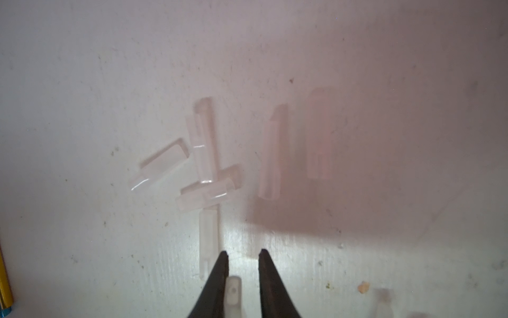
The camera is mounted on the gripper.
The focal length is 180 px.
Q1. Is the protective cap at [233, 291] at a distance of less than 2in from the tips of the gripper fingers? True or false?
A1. True

